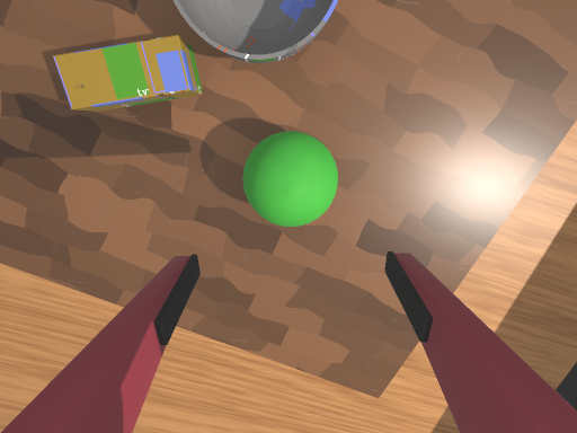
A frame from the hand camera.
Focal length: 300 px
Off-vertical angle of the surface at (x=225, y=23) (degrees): 47
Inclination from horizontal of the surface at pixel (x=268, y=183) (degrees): 26
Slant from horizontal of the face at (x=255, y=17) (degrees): 0
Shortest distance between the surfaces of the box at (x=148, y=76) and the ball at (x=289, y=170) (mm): 54
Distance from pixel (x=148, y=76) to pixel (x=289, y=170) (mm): 110
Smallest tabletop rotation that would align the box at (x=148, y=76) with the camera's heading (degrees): 85
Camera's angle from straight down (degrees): 18
